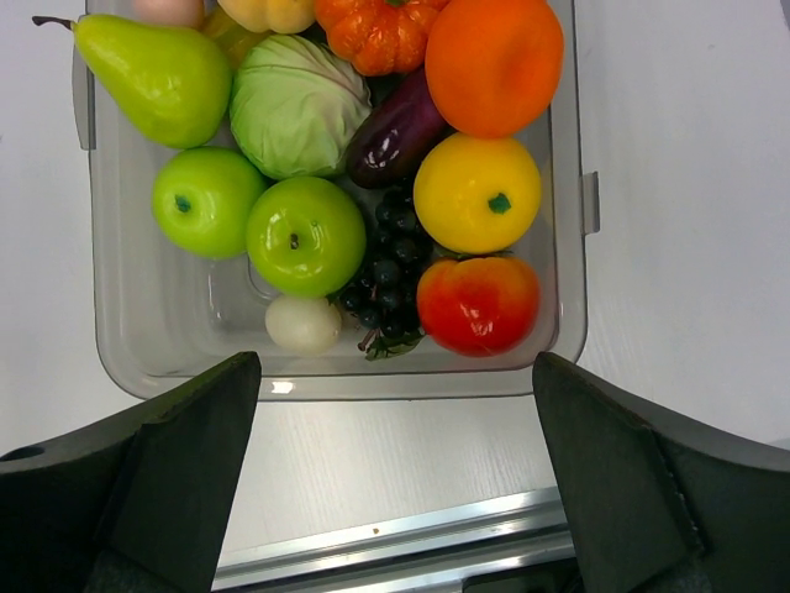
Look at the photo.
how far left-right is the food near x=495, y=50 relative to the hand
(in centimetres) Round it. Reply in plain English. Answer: The left-right offset of the food near x=495, y=50 with respect to the end effector is 5cm right.
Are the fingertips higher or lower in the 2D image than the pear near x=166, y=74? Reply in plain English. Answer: The fingertips are lower in the 2D image.
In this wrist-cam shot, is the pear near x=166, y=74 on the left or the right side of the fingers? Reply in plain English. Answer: Relative to the gripper, the pear near x=166, y=74 is on the left.
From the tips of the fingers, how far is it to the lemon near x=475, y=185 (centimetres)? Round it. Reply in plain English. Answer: From the end effector fingertips to the lemon near x=475, y=185 it is 16cm.
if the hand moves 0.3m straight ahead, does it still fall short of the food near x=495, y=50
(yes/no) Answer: No.
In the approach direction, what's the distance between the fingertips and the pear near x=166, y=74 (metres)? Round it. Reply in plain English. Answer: The forward distance from the fingertips along the gripper's pointing direction to the pear near x=166, y=74 is 0.21m.
